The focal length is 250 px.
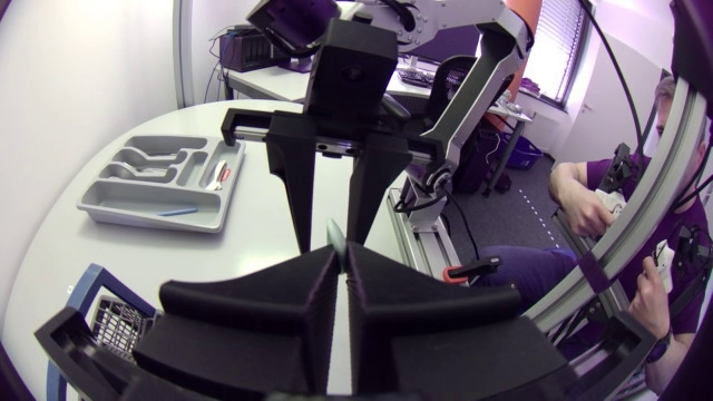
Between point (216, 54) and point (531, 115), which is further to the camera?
point (531, 115)

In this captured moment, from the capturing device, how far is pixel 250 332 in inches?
1.41

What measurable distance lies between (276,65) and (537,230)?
223.0 cm

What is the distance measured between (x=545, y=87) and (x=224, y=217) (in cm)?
373.7

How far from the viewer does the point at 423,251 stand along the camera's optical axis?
15.33 inches

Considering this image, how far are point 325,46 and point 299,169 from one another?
71mm

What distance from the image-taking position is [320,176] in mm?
563

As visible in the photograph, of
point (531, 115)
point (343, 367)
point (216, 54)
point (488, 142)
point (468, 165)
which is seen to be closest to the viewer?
point (343, 367)

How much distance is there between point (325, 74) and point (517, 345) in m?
0.147

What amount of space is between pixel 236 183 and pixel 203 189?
93 mm

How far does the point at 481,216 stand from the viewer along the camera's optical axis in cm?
162.1

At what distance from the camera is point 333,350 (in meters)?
0.278

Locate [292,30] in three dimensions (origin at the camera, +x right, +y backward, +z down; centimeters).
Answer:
(-4.1, -16.5, -11.5)

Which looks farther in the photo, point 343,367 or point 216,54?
point 216,54

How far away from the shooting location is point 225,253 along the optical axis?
0.368 metres

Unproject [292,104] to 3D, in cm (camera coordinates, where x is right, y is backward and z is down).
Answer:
(-19.6, -88.0, -28.4)

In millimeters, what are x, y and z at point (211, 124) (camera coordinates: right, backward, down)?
(-421, -694, -180)

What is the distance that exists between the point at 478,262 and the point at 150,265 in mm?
529

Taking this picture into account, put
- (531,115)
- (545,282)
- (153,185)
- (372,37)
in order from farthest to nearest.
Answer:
(531,115), (545,282), (153,185), (372,37)

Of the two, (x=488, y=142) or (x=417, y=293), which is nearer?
(x=417, y=293)

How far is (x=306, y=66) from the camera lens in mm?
1323

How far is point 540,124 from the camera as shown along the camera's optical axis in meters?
2.534

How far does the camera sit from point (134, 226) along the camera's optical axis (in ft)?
1.168
